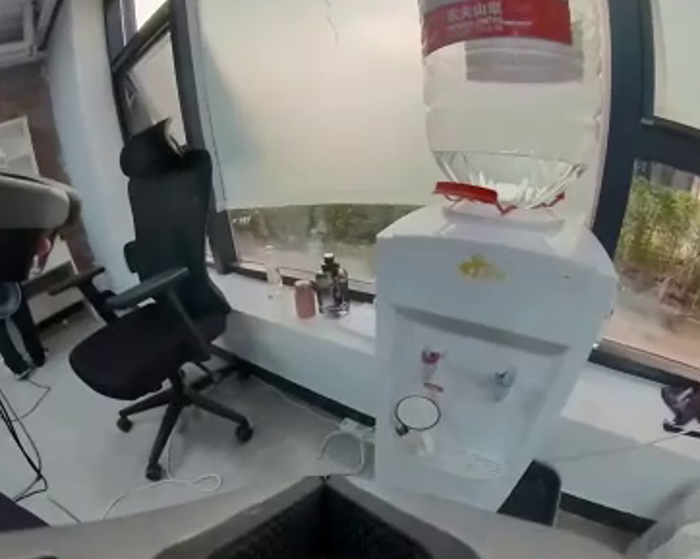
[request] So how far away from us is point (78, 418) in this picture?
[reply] 1.08 metres
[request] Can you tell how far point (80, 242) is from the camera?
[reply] 2.39 metres
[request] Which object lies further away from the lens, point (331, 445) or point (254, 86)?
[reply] point (254, 86)
